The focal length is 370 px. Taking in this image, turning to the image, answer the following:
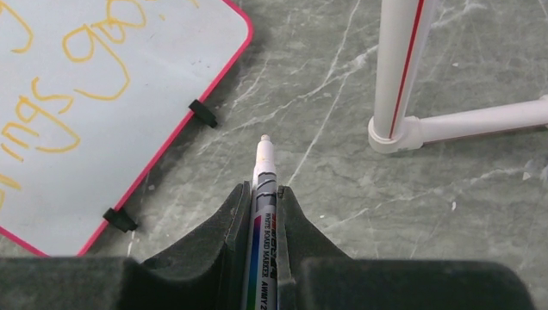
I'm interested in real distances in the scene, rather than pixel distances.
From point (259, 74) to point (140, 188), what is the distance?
19.7cm

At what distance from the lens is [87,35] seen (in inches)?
15.59

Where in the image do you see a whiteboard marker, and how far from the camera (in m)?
(262, 242), 0.111 m

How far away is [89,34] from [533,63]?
47.0 cm

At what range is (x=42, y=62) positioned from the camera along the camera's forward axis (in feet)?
1.276

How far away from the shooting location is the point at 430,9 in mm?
163

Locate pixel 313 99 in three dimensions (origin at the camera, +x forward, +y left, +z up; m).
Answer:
(0.425, -0.045, 0.063)

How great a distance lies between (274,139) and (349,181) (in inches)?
3.78

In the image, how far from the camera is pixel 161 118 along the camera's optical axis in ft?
1.368

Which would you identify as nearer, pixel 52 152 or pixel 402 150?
pixel 402 150

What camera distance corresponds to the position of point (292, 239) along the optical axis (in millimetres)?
90

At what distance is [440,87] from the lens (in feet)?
1.300

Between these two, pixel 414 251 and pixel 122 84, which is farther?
pixel 122 84

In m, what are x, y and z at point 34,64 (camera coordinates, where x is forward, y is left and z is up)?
(0.387, 0.250, 0.095)

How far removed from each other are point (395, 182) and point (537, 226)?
132 millimetres

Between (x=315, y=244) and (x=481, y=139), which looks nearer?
(x=315, y=244)

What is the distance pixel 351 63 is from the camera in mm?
426

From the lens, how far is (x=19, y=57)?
0.384 meters
